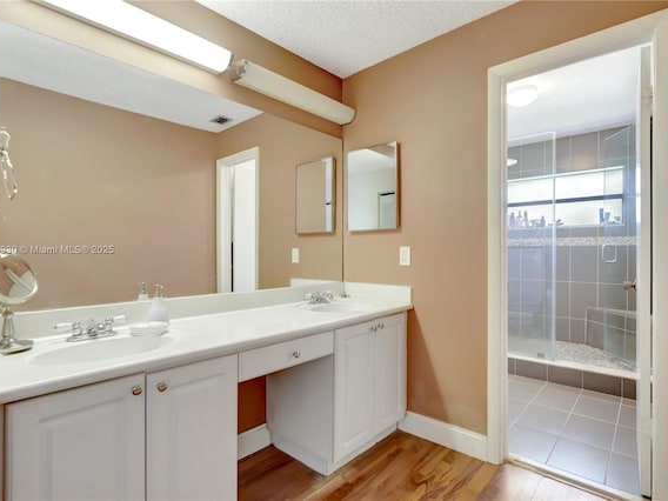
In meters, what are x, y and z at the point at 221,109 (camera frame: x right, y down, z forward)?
(-0.59, -0.74, 1.86)

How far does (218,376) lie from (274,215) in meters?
1.18

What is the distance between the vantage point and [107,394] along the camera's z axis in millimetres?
1009

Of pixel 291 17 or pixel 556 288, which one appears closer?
pixel 291 17

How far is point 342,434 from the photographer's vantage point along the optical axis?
174cm

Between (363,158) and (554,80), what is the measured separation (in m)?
1.47

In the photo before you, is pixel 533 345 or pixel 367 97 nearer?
pixel 367 97

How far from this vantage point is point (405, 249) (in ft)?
7.30

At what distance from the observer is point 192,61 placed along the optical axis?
1703 mm

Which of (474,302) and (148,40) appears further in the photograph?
(474,302)

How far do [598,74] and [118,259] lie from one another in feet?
10.3

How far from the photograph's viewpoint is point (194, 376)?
120 cm

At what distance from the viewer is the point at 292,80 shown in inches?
86.7

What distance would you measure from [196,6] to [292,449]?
235 centimetres

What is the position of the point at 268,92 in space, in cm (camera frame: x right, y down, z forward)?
(-37, -89, 199)

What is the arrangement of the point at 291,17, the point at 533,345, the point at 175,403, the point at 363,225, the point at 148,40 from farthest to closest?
1. the point at 533,345
2. the point at 363,225
3. the point at 291,17
4. the point at 148,40
5. the point at 175,403

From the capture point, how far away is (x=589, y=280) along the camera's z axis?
3548 millimetres

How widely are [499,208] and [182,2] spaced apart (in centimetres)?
188

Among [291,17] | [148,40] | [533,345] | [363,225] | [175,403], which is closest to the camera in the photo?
[175,403]

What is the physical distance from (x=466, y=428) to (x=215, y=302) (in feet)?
5.07

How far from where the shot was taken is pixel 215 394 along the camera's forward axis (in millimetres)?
1258

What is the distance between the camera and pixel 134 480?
1.06m

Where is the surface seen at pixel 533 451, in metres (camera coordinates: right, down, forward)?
(1.12, 1.13, 1.95)
